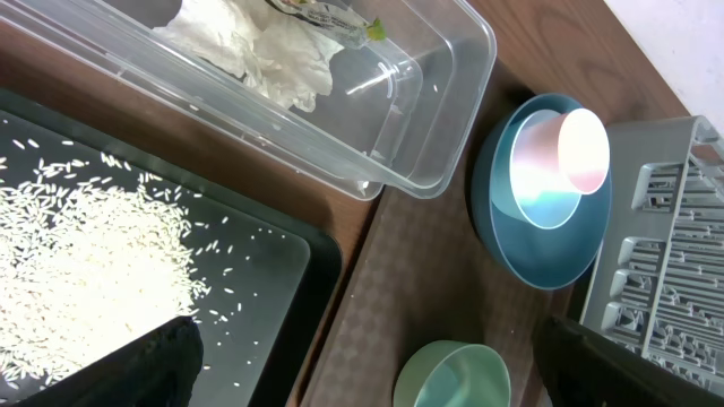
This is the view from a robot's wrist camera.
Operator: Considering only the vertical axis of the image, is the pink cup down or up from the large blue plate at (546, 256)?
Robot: up
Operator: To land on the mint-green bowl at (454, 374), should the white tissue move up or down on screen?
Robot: down
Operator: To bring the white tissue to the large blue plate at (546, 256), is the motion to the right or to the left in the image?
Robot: right
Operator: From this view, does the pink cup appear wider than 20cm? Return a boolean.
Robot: false
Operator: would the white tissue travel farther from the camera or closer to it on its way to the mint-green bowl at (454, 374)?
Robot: farther
